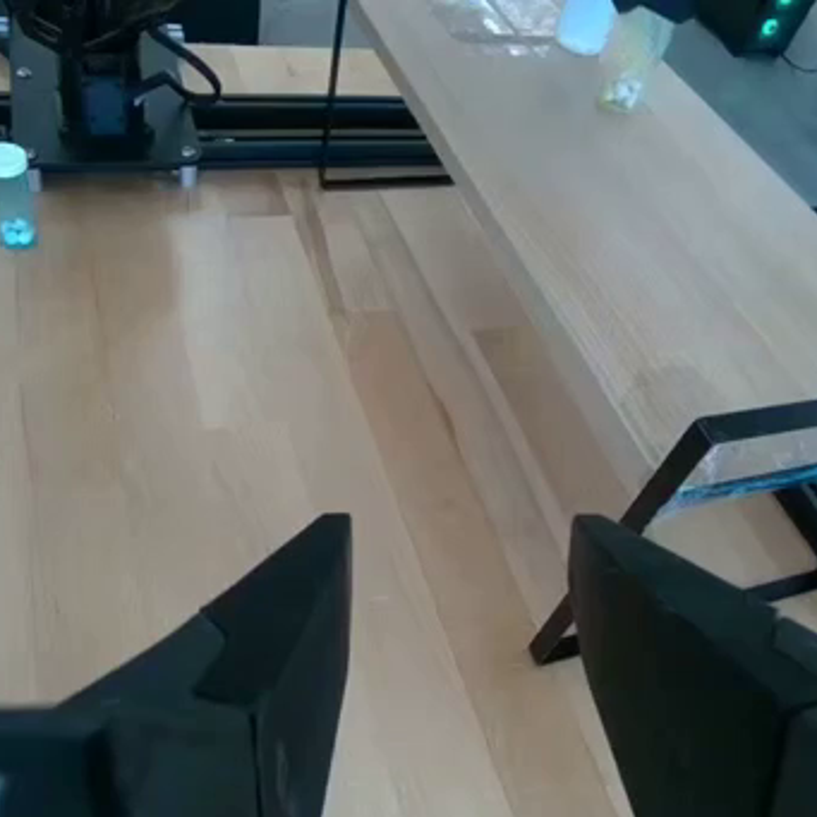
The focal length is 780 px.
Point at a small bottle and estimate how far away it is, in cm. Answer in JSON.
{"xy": [1, 156], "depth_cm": 45.8}
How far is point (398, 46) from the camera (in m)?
0.458
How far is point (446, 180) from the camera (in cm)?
64.4
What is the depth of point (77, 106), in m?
0.534
